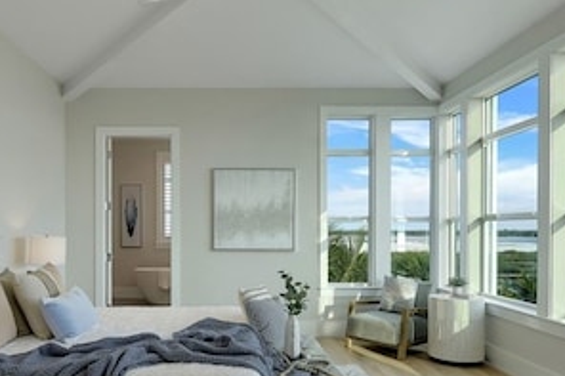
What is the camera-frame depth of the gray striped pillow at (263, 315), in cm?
327.3
